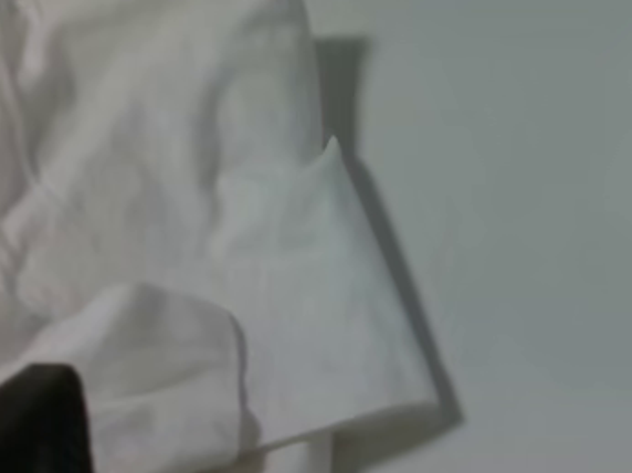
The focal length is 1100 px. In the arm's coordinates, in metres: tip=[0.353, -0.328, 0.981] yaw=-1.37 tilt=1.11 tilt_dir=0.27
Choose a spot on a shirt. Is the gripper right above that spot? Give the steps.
Shirt: pixel (163, 212)
Where the gripper would land: below the picture
Error right in the picture: about -0.161 m
Error up in the picture: about 0.228 m
Picture right, in the arm's axes = (cos(yaw), sin(yaw)) = (cos(-1.37), sin(-1.37)) = (0.199, -0.980)
Picture up, in the arm's axes = (-sin(yaw), cos(yaw)) = (0.980, 0.199)
Move = error right * picture right + error up * picture up = -0.161 * (0.199, -0.980) + 0.228 * (0.980, 0.199) = (0.191, 0.203) m
Target = tip + move = (0.353, -0.328) + (0.191, 0.203) = (0.544, -0.125) m
Distance to move = sqrt(0.191^2 + 0.203^2) = 0.279 m
Lined up (within 0.02 m)? 0.279 >= 0.02, so no
